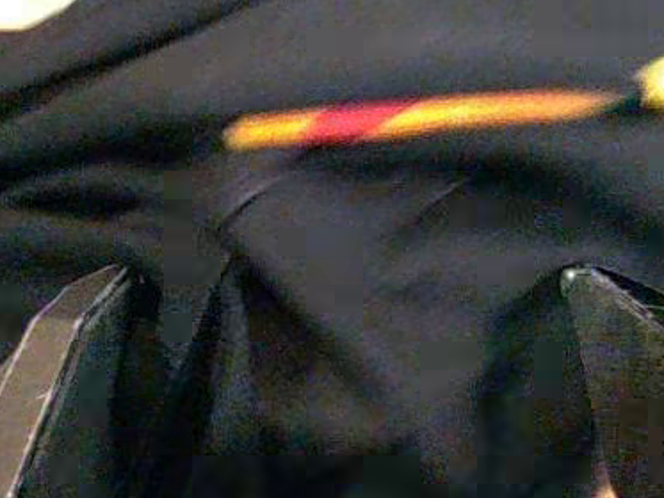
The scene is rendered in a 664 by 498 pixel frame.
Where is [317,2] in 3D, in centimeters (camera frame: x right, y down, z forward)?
(-0.2, -3.8, 10.8)

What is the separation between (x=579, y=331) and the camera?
10.0 cm

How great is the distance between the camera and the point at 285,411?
0.353 ft

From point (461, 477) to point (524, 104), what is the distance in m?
0.056

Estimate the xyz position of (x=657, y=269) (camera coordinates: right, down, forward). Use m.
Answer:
(0.050, 0.003, 0.113)

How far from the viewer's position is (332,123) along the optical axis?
0.101 meters

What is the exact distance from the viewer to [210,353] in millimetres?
106

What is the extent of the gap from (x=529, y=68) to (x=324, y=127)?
3.0cm

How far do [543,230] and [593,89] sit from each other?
2.1 cm

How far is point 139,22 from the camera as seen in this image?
11.3 centimetres

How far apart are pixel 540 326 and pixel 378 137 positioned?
37 mm

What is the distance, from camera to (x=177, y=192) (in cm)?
10.6

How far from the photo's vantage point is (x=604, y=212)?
0.346 ft

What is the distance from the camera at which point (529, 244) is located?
0.349 ft

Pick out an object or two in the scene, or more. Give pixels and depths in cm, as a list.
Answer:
- black garment [451, 219]: 10.6 cm
